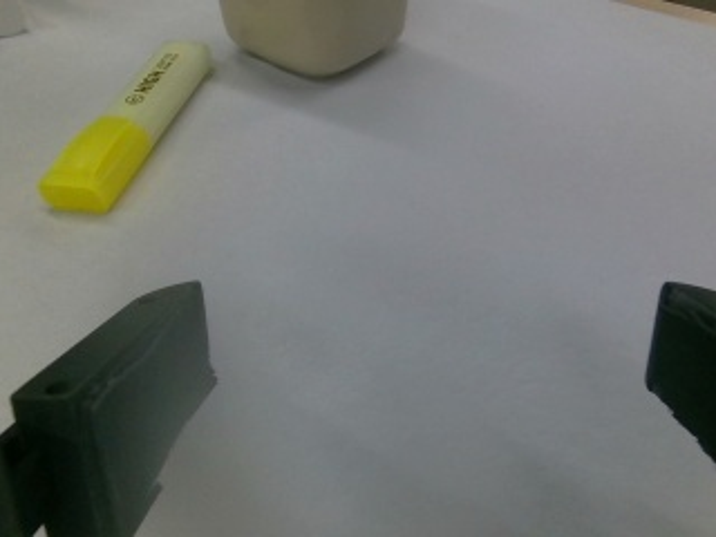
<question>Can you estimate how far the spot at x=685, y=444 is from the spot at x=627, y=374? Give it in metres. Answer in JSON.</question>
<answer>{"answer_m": 0.022}</answer>
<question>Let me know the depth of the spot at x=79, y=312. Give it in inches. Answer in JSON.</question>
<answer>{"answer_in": 5.9}</answer>
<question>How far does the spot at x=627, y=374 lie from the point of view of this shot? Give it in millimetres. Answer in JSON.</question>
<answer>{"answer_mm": 135}</answer>
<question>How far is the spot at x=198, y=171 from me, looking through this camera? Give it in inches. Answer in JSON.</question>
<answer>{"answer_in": 7.8}</answer>
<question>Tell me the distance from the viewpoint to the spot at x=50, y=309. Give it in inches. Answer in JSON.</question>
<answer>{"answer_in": 6.0}</answer>
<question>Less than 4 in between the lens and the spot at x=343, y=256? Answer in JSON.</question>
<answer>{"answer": false}</answer>
